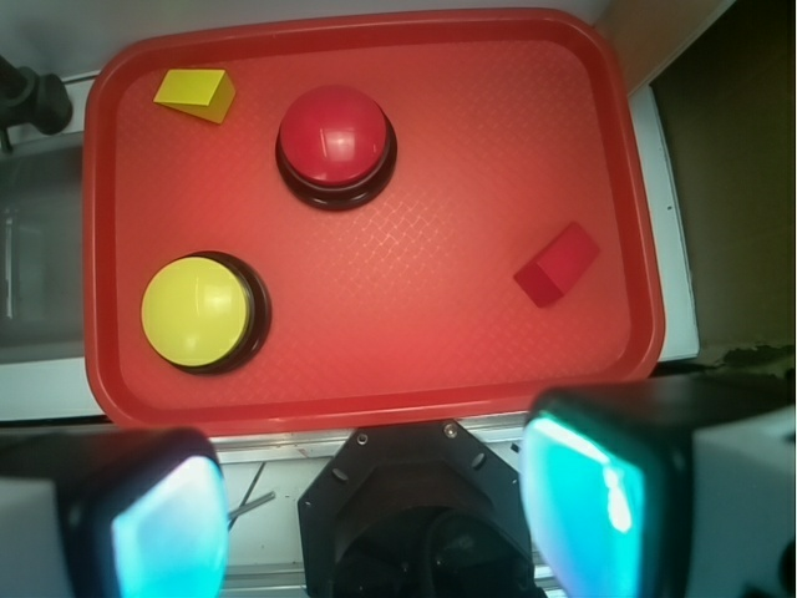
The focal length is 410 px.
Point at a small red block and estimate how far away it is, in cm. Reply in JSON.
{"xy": [558, 264], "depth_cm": 31.2}
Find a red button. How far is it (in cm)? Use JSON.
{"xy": [334, 137], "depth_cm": 29.8}
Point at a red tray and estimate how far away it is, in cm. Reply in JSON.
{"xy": [375, 398], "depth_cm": 31.6}
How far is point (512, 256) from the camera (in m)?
0.332
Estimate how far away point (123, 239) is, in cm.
32.8
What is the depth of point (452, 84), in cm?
34.3
